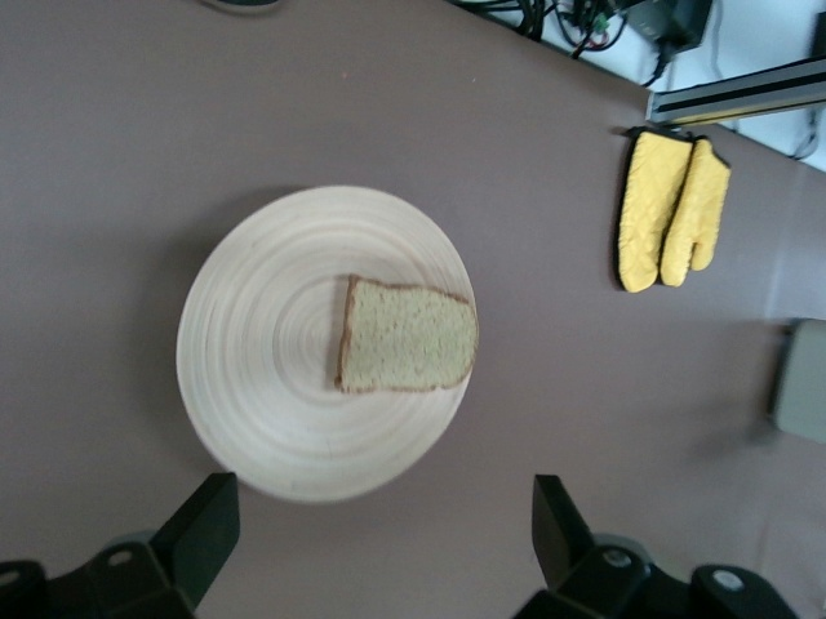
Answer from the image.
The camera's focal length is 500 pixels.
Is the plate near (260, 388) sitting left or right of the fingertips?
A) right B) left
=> B) left
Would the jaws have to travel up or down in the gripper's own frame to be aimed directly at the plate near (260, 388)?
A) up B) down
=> B) down
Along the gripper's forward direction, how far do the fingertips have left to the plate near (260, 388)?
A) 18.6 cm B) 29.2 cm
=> B) 29.2 cm
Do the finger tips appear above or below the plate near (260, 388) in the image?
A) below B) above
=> A) below
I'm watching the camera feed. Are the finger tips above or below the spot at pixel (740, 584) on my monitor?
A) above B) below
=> A) above
